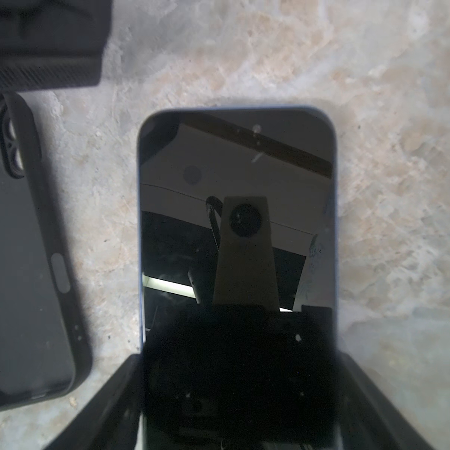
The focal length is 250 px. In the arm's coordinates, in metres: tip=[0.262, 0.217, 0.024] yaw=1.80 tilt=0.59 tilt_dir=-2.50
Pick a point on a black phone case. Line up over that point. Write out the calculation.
Black phone case: at (6, 249)
Going straight down, the gripper lands at: (243, 354)
Error right in the image ≈ -0.135 m
Error up in the image ≈ 0.041 m
Image right, in the arm's axes = (cos(yaw), sin(yaw)) = (cos(1.80), sin(1.80)) = (-0.227, 0.974)
Image up, in the arm's axes = (-sin(yaw), cos(yaw)) = (-0.974, -0.227)
Move = error right × image right + error up × image up = -0.135 × (-0.227, 0.974) + 0.041 × (-0.974, -0.227) = (-0.009, -0.141) m
New position = tip + move = (0.262, 0.217) + (-0.009, -0.141) = (0.253, 0.076) m
Length of the move = √((-0.009)² + (-0.141)²) = 0.141 m
Lined up before the move (within 0.02 m)? 0.141 ≥ 0.02, so no
